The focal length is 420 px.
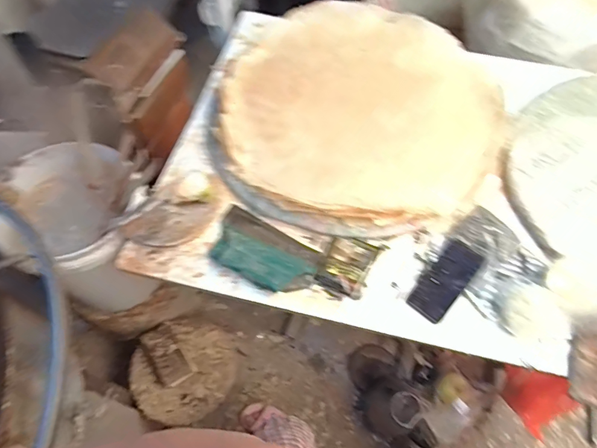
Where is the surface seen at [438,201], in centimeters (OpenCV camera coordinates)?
(28.4, -4.5, 85.2)

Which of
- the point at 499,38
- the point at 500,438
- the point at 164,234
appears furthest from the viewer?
the point at 499,38

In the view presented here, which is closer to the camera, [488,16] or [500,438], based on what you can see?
[500,438]

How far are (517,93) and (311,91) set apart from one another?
0.50 metres

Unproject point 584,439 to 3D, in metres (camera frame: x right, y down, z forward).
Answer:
(0.870, 0.658, 1.244)

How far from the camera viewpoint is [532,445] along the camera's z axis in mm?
1221

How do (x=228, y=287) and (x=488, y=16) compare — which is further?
(x=488, y=16)

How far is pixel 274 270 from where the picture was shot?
75.5cm

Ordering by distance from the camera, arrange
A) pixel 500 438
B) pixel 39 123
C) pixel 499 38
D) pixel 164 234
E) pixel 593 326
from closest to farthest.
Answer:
pixel 593 326
pixel 164 234
pixel 39 123
pixel 500 438
pixel 499 38

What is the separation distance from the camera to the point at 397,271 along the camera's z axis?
0.78 meters

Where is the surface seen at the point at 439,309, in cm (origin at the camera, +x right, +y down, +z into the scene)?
(24.8, 15.0, 73.4)

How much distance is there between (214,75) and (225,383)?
2.562 ft

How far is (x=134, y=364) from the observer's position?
111.2 cm

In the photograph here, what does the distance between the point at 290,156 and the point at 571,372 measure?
25.56 inches

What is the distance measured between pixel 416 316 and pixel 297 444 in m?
0.30

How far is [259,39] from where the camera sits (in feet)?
3.55

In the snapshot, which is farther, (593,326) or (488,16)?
(488,16)

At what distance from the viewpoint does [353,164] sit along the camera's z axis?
0.88m

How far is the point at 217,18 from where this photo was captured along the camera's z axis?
1.60 meters

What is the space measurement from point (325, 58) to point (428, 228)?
506mm

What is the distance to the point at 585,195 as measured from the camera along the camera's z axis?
2.789 feet

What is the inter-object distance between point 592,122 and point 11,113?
1.29 m

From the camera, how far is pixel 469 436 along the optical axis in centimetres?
122.6
